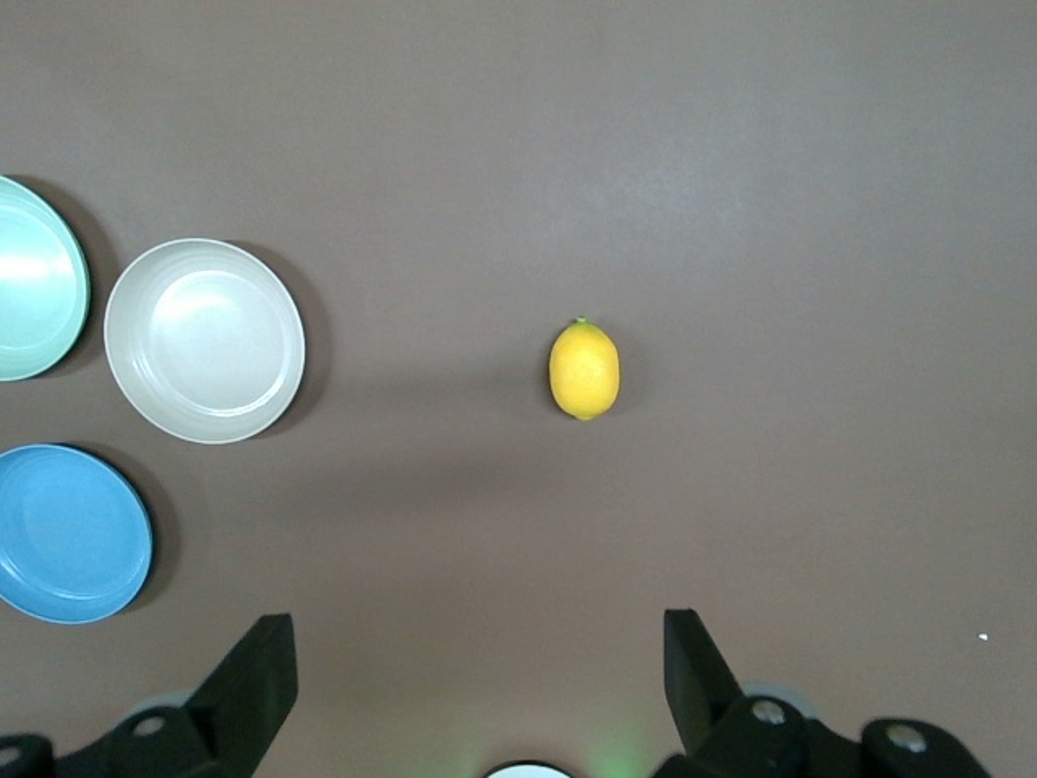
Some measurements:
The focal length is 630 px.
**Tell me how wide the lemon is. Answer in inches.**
2.4

